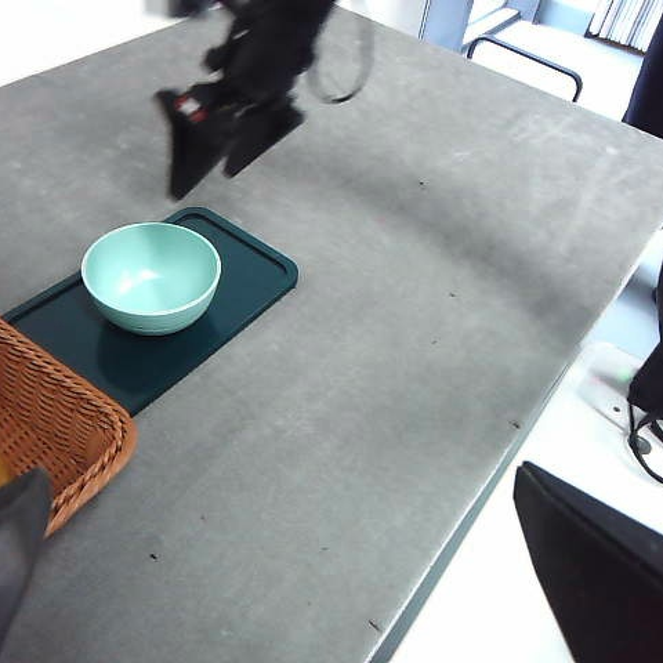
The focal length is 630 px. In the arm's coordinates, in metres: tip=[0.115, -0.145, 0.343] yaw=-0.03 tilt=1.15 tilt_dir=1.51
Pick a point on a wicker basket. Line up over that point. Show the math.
Wicker basket: at (42, 401)
Going straight down, the gripper lands: below the picture
Gap right in the picture ~ -0.173 m
Gap up in the picture ~ 0.237 m
Picture right, in the arm's axes = (cos(yaw), sin(yaw)) = (cos(-0.03), sin(-0.03)) = (1.000, -0.030)
Picture up, in the arm's axes = (-sin(yaw), cos(yaw)) = (0.030, 1.000)
Move = gap right * picture right + gap up * picture up = -0.173 * (1.000, -0.030) + 0.237 * (0.030, 1.000) = (-0.166, 0.242) m
Goal = tip + move = (0.115, -0.145) + (-0.166, 0.242) = (-0.051, 0.097) m
Length of the move = sqrt((-0.166)**2 + 0.242**2) = 0.293 m
Lined up to begin with (within 0.02 m)? 0.293 >= 0.02, so no
